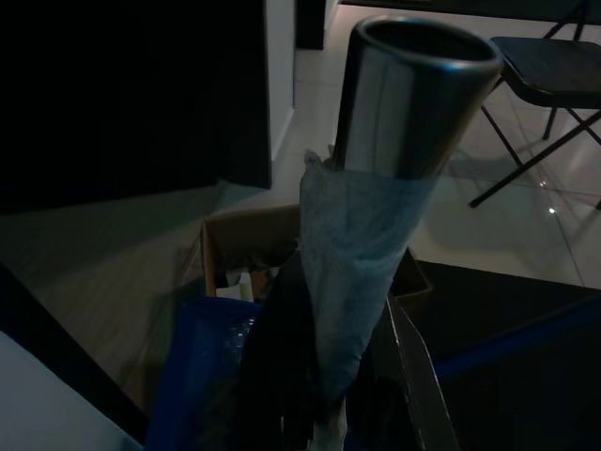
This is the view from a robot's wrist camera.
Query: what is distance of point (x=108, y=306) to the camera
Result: About 81.2 cm.
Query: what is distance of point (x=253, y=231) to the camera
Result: About 82.1 cm.
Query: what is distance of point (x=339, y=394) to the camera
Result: About 7.0 cm.
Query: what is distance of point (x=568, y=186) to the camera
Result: About 110.5 cm.
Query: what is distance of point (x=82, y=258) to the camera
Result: About 87.9 cm.
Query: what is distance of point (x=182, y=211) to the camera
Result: About 97.7 cm.
